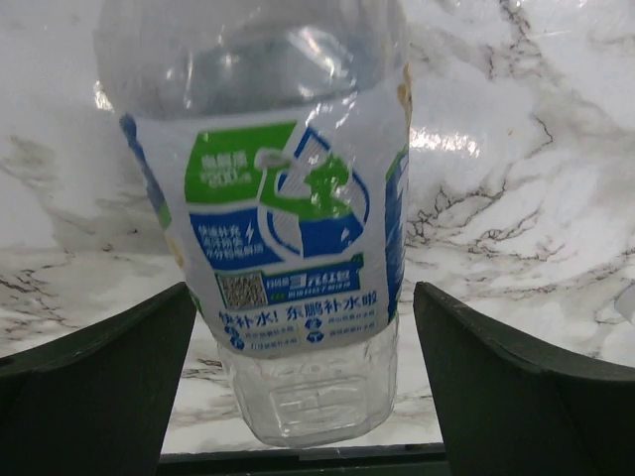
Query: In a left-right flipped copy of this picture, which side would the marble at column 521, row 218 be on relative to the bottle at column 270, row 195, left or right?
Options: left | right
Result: left
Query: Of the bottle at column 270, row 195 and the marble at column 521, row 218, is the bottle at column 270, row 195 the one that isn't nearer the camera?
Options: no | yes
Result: no
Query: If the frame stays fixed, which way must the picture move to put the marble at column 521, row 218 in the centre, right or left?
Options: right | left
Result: left
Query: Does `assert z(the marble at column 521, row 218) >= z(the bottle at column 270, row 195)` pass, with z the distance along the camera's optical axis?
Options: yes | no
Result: yes
